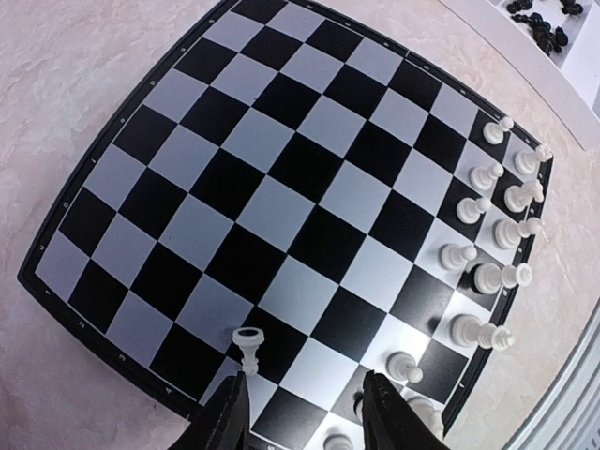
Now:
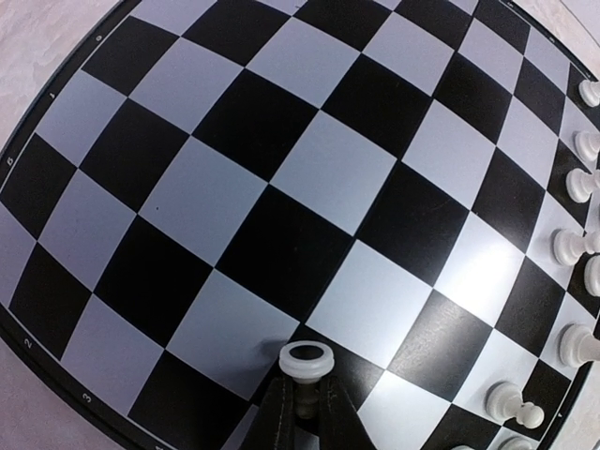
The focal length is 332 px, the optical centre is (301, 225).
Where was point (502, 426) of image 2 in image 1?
[404, 386]
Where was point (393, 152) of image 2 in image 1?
[312, 199]
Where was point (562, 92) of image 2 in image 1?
[464, 136]
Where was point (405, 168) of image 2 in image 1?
[321, 209]
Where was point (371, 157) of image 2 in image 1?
[298, 203]
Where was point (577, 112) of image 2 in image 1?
[476, 151]
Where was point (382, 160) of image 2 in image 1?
[305, 205]
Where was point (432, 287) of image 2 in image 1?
[339, 284]
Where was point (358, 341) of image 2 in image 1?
[291, 318]
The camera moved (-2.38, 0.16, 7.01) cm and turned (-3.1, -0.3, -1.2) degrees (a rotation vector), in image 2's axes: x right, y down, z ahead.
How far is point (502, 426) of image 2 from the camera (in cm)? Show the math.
In image 1: (404, 386)
Lens distortion: too large to triangulate
Depth ≈ 10.0 cm
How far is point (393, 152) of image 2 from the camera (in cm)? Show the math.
In image 1: (312, 199)
Lens distortion: small
Without the rotation = (312, 199) rotated by (3.1, 0.3, 1.2) degrees = (315, 181)
Disparity in x = 315 - 393 = -78 px
Pixels from centre = 315 - 301 = 14 px
Depth = (focal length × move right - pixels from centre × move ahead) / disparity = (332 × (-2.38) - 14 × 7.01) / (-78) = (-790.16 - 98.14) / (-78) = -888.3 / (-78) = 11.4 cm
